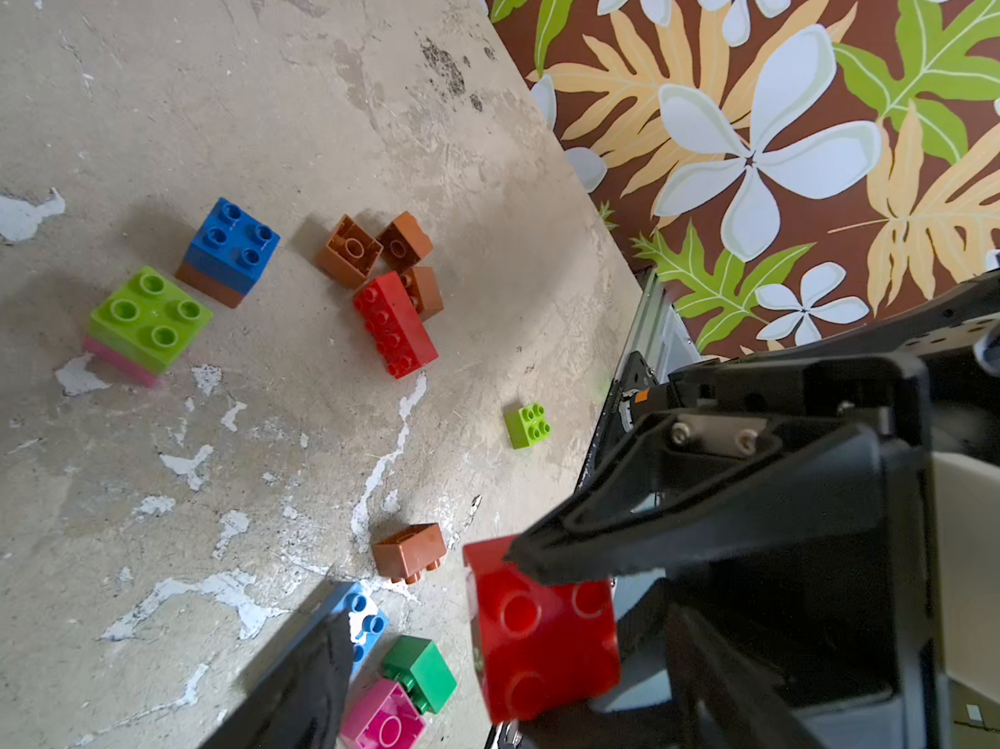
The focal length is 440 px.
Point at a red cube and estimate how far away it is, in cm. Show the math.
Pixel: (546, 642)
Edge pixels: (473, 633), (614, 618)
Apparent span = √((614 − 473)² + (633 − 618)²) = 142 px
Real span ≈ 3.1 cm
Distance = focal length × real span ÷ apparent span = 440 × 3.1 ÷ 142 = 9.6 cm
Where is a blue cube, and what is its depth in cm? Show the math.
Pixel: (231, 250)
Edge pixels: (213, 279), (251, 217)
Apparent span = √((251 − 213)² + (279 − 217)²) = 73 px
Real span ≈ 3.6 cm
Distance = focal length × real span ÷ apparent span = 440 × 3.6 ÷ 73 = 21.7 cm
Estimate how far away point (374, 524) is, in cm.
28.4
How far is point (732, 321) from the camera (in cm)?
74.4
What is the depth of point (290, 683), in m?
0.071
